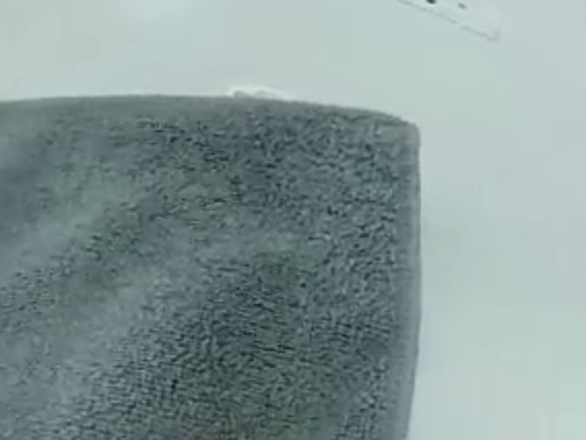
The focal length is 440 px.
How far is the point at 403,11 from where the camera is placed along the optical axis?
0.307m

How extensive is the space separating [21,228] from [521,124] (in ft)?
0.869

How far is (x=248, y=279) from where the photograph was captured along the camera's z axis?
0.124m

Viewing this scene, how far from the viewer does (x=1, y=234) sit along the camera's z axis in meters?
0.132

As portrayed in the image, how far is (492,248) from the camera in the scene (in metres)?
0.177

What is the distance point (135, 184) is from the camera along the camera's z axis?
0.142 meters

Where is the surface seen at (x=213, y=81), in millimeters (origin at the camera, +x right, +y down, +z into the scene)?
(-39, -73, 219)

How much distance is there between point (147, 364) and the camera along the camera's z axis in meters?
0.109

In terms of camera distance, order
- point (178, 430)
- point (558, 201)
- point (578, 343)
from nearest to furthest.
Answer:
point (178, 430)
point (578, 343)
point (558, 201)

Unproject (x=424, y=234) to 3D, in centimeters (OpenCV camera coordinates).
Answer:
(5.4, 0.5, 17.4)

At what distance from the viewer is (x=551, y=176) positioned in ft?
0.710

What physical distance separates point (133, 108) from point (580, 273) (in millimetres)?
213

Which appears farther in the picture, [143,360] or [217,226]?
[217,226]

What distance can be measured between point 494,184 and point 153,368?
0.579 ft

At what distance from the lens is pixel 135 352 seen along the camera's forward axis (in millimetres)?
111

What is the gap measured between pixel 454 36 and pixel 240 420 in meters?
0.305

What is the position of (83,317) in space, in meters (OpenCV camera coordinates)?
(-0.062, 0.028, 0.117)

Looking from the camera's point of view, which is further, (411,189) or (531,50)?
(531,50)

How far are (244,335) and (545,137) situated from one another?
0.228 metres

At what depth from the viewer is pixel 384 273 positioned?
132mm

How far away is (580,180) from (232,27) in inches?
9.01

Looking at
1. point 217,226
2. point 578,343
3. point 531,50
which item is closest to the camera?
point 217,226
